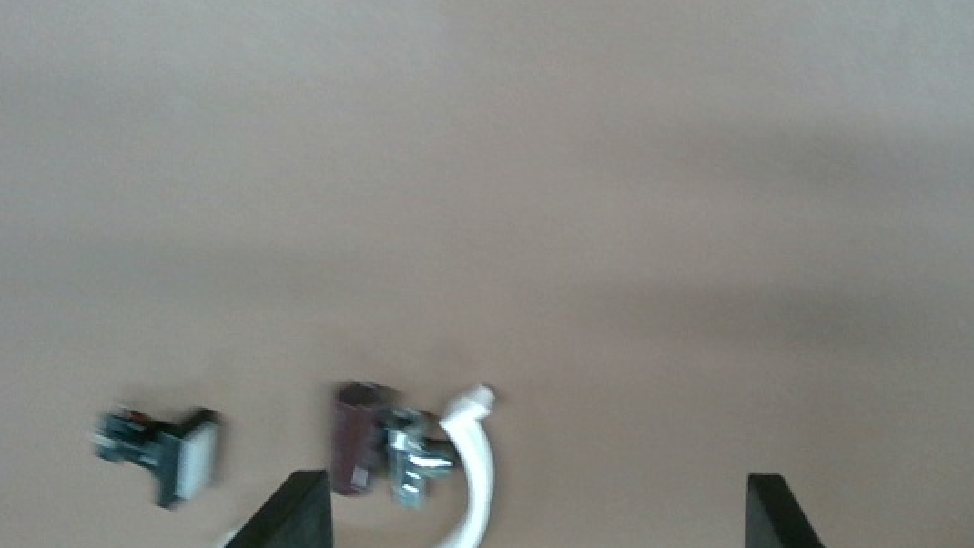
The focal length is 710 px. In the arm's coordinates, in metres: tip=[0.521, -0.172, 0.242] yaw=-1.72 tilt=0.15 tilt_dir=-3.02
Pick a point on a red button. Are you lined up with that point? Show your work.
Red button: pixel (361, 437)
Spot straight below the gripper: (546, 256)
Gap right in the image ~ -0.109 m
Gap up in the image ~ -0.097 m
Image right, in the arm's axes = (cos(yaw), sin(yaw)) = (cos(-1.72), sin(-1.72)) = (-0.149, -0.989)
Image up, in the arm's axes = (-sin(yaw), cos(yaw)) = (0.989, -0.149)
Move = gap right * image right + gap up * image up = -0.109 * (-0.149, -0.989) + (-0.097) * (0.989, -0.149) = (-0.080, 0.122) m
Target = tip + move = (0.521, -0.172) + (-0.080, 0.122) = (0.441, -0.050) m
Length of the move = sqrt((-0.080)**2 + 0.122**2) = 0.146 m
Lined up (within 0.02 m)? 0.146 >= 0.02, so no
